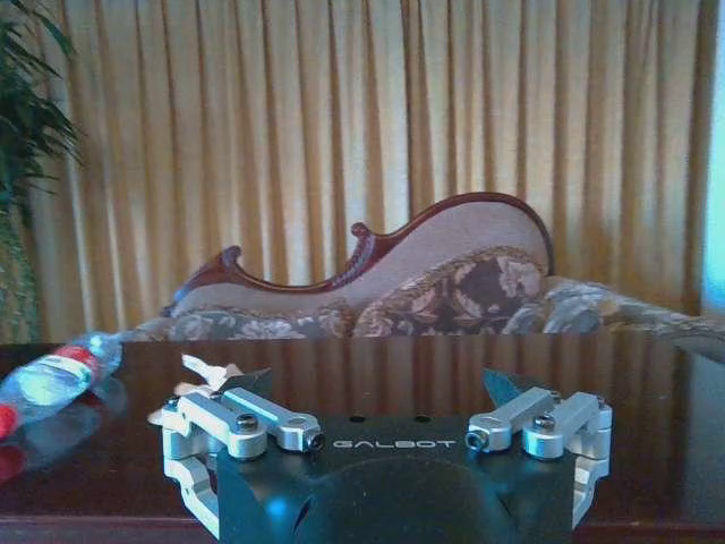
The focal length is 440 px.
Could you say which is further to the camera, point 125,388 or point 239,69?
point 239,69

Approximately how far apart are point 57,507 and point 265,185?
218.3cm

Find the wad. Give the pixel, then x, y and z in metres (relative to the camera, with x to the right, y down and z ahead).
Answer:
[216, 372], at (-0.148, 0.104, 0.467)

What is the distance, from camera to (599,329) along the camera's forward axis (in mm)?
999

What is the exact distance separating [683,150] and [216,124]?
2.449 m

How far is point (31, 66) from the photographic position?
206.3cm

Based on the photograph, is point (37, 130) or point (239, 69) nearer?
point (37, 130)

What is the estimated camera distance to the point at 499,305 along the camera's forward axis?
157.6 cm

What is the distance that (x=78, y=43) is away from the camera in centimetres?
234.4

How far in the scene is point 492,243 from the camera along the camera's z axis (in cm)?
177.5

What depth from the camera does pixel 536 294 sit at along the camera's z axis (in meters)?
1.576

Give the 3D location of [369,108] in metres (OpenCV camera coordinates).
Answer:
(0.066, -0.873, 2.323)

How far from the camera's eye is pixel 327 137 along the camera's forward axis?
2.352 m

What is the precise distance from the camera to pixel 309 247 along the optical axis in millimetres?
2433

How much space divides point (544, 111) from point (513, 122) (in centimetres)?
16.1

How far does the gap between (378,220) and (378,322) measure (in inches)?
35.86

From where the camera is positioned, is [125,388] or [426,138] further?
[426,138]

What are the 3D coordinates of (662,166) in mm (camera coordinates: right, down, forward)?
(1605, -570, 2309)

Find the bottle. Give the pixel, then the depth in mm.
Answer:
(50, 379), 485 mm
